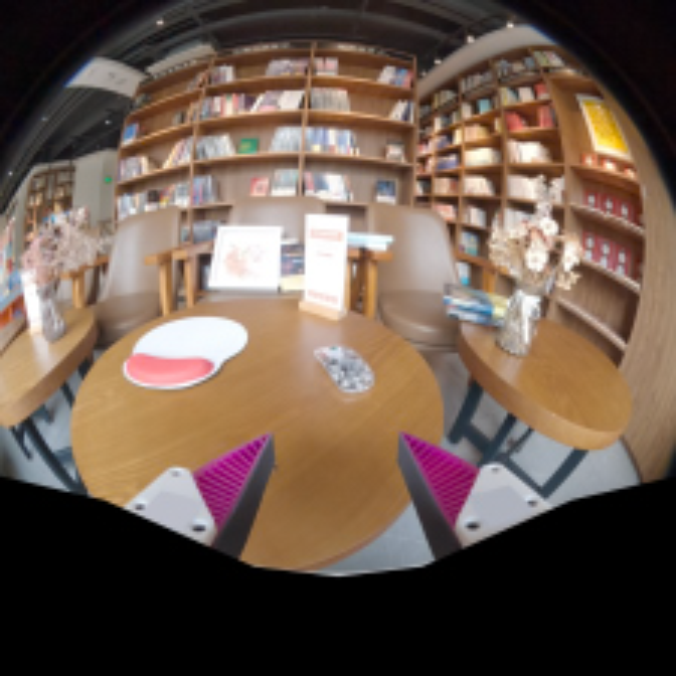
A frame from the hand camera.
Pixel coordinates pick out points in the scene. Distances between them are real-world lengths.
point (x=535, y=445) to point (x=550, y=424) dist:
804 mm.
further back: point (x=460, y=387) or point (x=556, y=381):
Point (x=460, y=387).
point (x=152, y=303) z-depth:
878 mm.
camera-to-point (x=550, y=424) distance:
311 mm.
